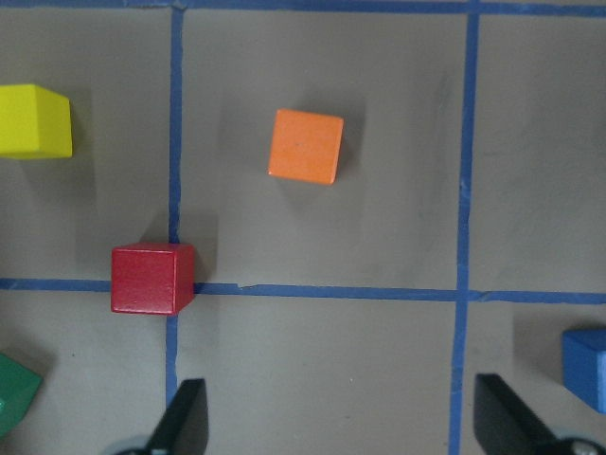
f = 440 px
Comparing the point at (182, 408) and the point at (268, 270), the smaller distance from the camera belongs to the point at (182, 408).
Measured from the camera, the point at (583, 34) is 14.0 inches away.
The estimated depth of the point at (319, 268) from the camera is 14.6 inches.
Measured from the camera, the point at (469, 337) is 14.7 inches away.
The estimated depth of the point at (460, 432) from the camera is 14.9 inches.
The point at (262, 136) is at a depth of 14.4 inches.
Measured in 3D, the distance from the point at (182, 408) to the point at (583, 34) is 16.0 inches.
